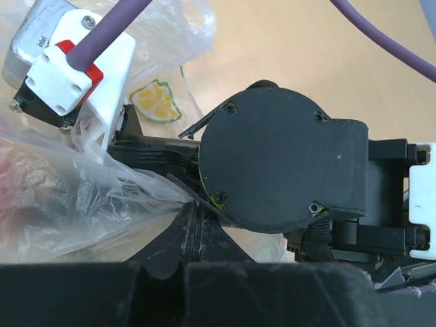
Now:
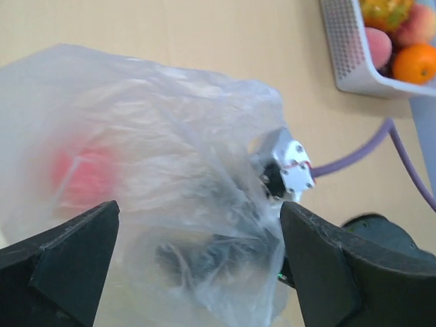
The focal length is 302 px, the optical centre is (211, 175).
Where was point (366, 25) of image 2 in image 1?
out of view
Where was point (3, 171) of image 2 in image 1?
out of view
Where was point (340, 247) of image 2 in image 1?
on the gripper
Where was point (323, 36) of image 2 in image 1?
out of view
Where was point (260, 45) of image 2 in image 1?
out of view
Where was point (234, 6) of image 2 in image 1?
out of view
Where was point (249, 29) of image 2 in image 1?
out of view
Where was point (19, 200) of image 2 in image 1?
out of view
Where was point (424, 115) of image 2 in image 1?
out of view
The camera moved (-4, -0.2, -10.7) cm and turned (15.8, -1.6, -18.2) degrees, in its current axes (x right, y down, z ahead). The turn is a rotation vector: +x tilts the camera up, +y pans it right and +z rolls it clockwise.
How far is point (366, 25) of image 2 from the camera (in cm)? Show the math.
Match in image 1: out of view, so can't triangulate
Estimated depth ≈ 54.8 cm
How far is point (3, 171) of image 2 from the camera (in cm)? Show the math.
Match in image 1: out of view, so can't triangulate
Estimated depth ≈ 33.4 cm
